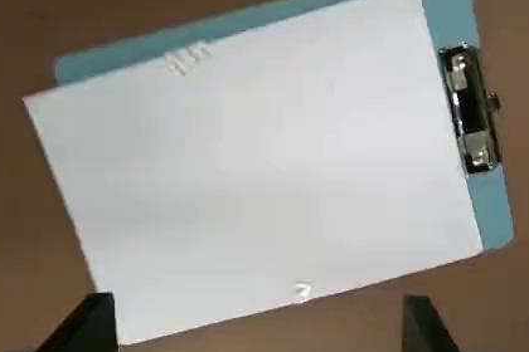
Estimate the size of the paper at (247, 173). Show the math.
True span ≈ 29.6 cm
Edges: (75, 223), (450, 116)
Span in the image = √((450 − 75)² + (223 − 116)²) = 390 px
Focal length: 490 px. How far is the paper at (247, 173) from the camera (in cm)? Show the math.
Depth = focal length × true span / span in the image = 490 × 29.6 / 390 = 37.2 cm
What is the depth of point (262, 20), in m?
0.355
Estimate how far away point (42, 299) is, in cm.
39.0
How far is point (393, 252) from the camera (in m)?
0.376
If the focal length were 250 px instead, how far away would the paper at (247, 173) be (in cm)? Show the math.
Depth = focal length × true span / span in the image = 250 × 29.6 / 390 = 19.0 cm
